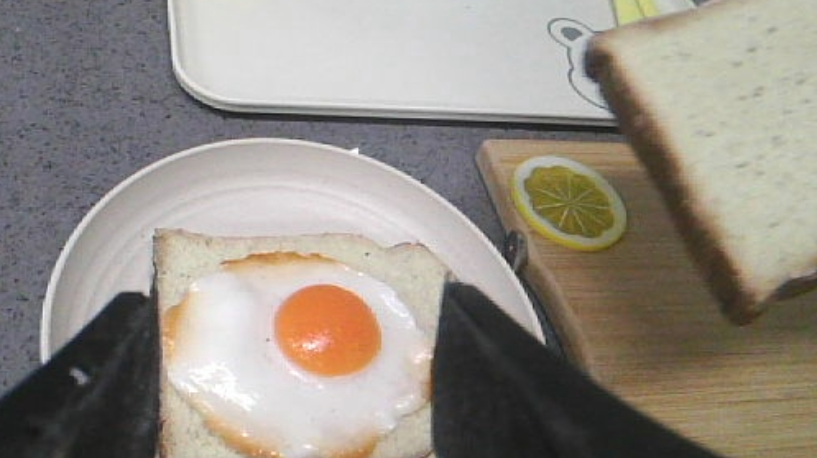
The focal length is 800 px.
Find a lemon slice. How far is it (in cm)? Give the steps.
Position in the image: (561, 196)
Edge pixels: (512, 174), (624, 230)
Apparent span = √((624 − 512)² + (230 − 174)²) = 125 px
Physical span ≈ 5.9 cm
Depth = focal length × physical span ÷ apparent span = 800 × 5.9 ÷ 125 = 37.8 cm
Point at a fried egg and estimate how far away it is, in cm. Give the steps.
Position in the image: (301, 358)
Edge pixels: (216, 271), (379, 438)
Apparent span = √((379 − 216)² + (438 − 271)²) = 233 px
Physical span ≈ 8.8 cm
Depth = focal length × physical span ÷ apparent span = 800 × 8.8 ÷ 233 = 30.2 cm
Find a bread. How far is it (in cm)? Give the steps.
Position in the image: (710, 87)
Edge pixels: (699, 8), (790, 296)
Apparent span = √((790 − 699)² + (296 − 8)²) = 302 px
Physical span ≈ 8.7 cm
Depth = focal length × physical span ÷ apparent span = 800 × 8.7 ÷ 302 = 23.0 cm
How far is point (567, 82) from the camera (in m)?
0.51
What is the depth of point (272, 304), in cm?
31.8
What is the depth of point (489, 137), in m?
0.46
